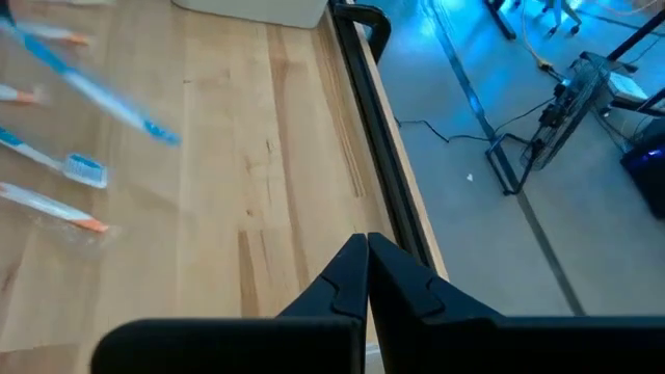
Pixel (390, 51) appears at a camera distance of 6.7 feet.
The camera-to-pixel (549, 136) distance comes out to 4.9 feet.
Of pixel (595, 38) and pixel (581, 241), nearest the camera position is pixel (581, 241).
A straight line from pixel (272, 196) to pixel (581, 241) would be 6.4 feet long.
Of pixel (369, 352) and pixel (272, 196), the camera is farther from pixel (272, 196).
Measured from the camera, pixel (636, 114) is 8.4 feet away.
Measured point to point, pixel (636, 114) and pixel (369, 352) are 10.8 feet apart.
